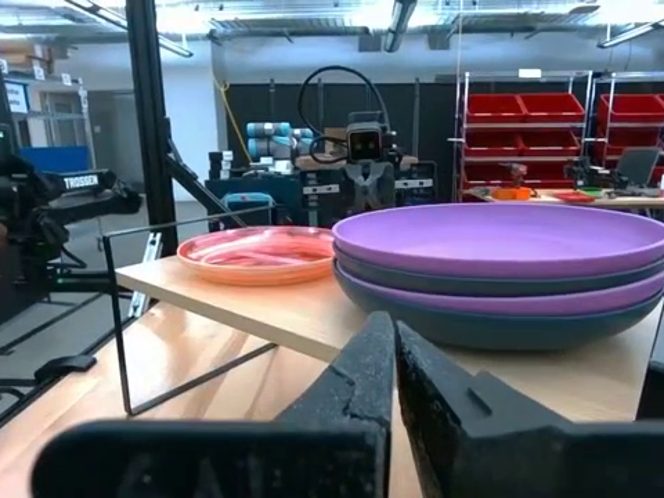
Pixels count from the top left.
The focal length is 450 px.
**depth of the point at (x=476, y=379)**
Maybe 7.0 centimetres.

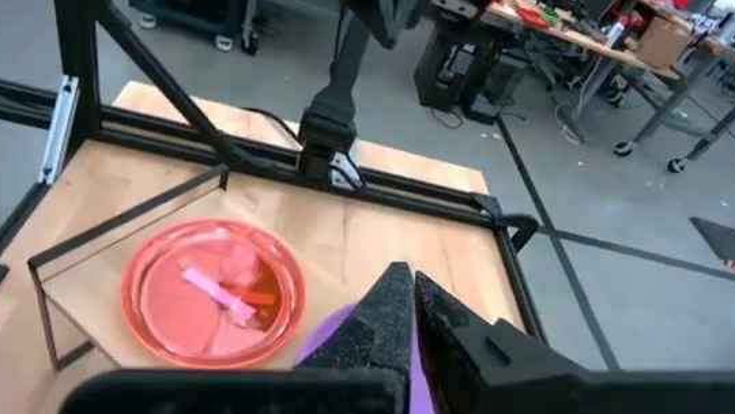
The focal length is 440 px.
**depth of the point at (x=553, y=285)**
Maybe 205.6 centimetres.

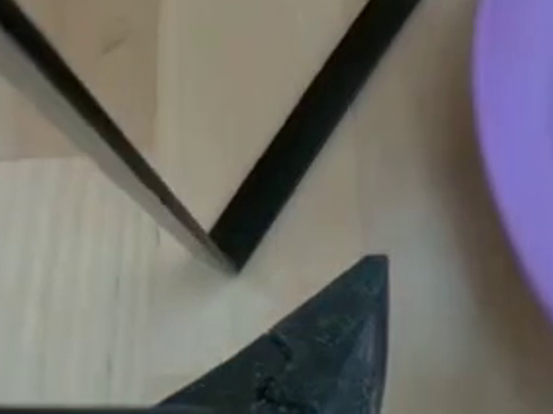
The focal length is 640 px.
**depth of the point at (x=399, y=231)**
Maybe 13.7 centimetres.

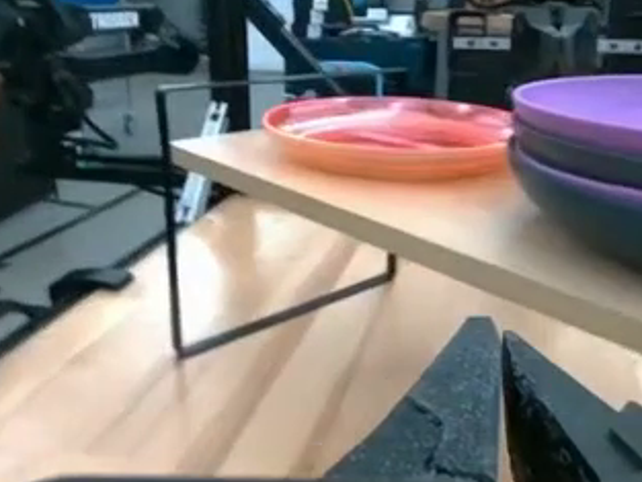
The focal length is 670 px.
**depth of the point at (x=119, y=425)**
Maybe 37.8 centimetres.

